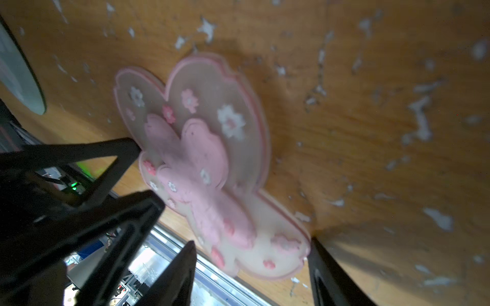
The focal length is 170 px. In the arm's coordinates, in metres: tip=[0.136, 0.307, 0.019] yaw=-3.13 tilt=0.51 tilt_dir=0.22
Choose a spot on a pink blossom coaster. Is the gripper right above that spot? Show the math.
Pink blossom coaster: at (196, 123)
Going straight down, the gripper lands at: (255, 233)
Error right in the image ≈ -0.037 m
Error up in the image ≈ 0.057 m
Image right, in the arm's axes = (cos(yaw), sin(yaw)) = (cos(-3.13), sin(-3.13)) = (-1.000, -0.012)
Image up, in the arm's axes = (-sin(yaw), cos(yaw)) = (0.012, -1.000)
Move = error right × image right + error up × image up = -0.037 × (-1.000, -0.012) + 0.057 × (0.012, -1.000) = (0.038, -0.057) m
Goal = tip + move = (0.136, 0.307) + (0.038, -0.057) = (0.174, 0.250) m
Distance to move = √(0.038² + (-0.057)²) = 0.069 m
Lined up (within 0.02 m)? 0.069 ≥ 0.02, so no
